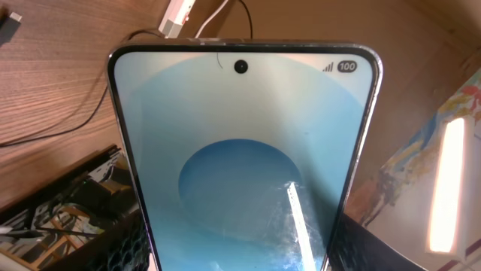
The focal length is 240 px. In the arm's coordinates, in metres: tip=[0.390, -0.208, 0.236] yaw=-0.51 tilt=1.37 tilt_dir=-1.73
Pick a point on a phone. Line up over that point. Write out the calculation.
Phone: at (244, 113)
Spot straight below the gripper: (238, 222)
Offset right in the image ~ 0.036 m
Offset up in the image ~ 0.025 m
Image right, in the arm's axes = (cos(yaw), sin(yaw)) = (cos(-0.51), sin(-0.51)) = (0.873, -0.488)
Image up, in the arm's axes = (-sin(yaw), cos(yaw)) = (0.488, 0.873)
Move = offset right * image right + offset up * image up = 0.036 * (0.873, -0.488) + 0.025 * (0.488, 0.873) = (0.044, 0.004) m
Target = tip + move = (0.390, -0.208) + (0.044, 0.004) = (0.434, -0.204) m
Length of the move = sqrt(0.044**2 + 0.004**2) = 0.044 m
Lined up to begin with (within 0.02 m)? 0.044 >= 0.02, so no
